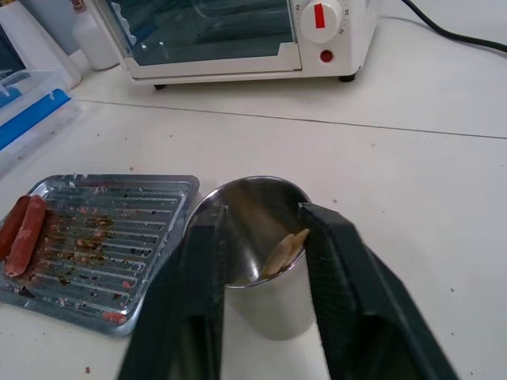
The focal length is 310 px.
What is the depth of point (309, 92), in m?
0.361
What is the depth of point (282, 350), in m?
0.175
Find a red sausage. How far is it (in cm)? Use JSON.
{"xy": [17, 263], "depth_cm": 26.6}
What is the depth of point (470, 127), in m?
0.257
